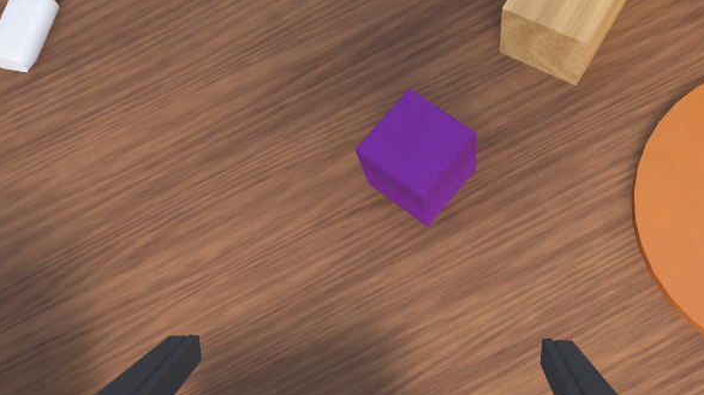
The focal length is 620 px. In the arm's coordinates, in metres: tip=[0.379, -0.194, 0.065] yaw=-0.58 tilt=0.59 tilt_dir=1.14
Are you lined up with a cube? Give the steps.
Cube: pixel (418, 156)
Spot straight below the gripper: (402, 380)
Offset right in the picture: about 0.007 m
Offset up in the picture: about 0.064 m
Picture right, in the arm's axes = (cos(yaw), sin(yaw)) = (cos(-0.58), sin(-0.58)) = (0.836, -0.548)
Picture up, in the arm's axes = (-sin(yaw), cos(yaw)) = (0.548, 0.836)
Move = offset right * picture right + offset up * picture up = 0.007 * (0.836, -0.548) + 0.064 * (0.548, 0.836) = (0.041, 0.050) m
Goal = tip + move = (0.379, -0.194) + (0.041, 0.050) = (0.420, -0.144) m
Distance to move = sqrt(0.041^2 + 0.050^2) = 0.065 m
Lined up (within 0.02 m)? 0.065 >= 0.02, so no
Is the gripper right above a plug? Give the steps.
Plug: pixel (22, 33)
Spot straight below the gripper: (402, 380)
Offset right in the picture: about -0.148 m
Offset up in the picture: about 0.130 m
Picture right, in the arm's axes = (cos(yaw), sin(yaw)) = (cos(-0.58), sin(-0.58)) = (0.836, -0.548)
Picture up, in the arm's axes = (-sin(yaw), cos(yaw)) = (0.548, 0.836)
Move = offset right * picture right + offset up * picture up = -0.148 * (0.836, -0.548) + 0.130 * (0.548, 0.836) = (-0.052, 0.190) m
Goal = tip + move = (0.379, -0.194) + (-0.052, 0.190) = (0.327, -0.004) m
Distance to move = sqrt((-0.052)^2 + 0.190^2) = 0.197 m
Lined up (within 0.02 m)? 0.197 >= 0.02, so no
